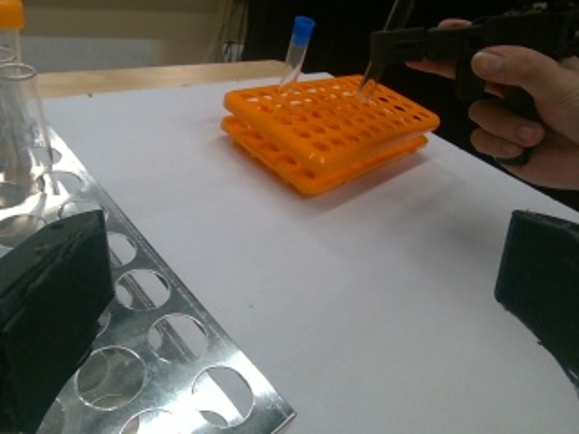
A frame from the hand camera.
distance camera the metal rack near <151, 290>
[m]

Approximately 0.139 m.

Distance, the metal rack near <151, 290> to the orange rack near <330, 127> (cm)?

Approximately 27.3 cm.

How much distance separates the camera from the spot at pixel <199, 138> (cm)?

Approximately 37.8 cm.

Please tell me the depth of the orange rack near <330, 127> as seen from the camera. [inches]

Approximately 14.7 in.

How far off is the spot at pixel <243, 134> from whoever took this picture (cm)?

Approximately 36.3 cm.

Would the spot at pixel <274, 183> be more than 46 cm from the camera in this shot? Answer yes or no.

No.

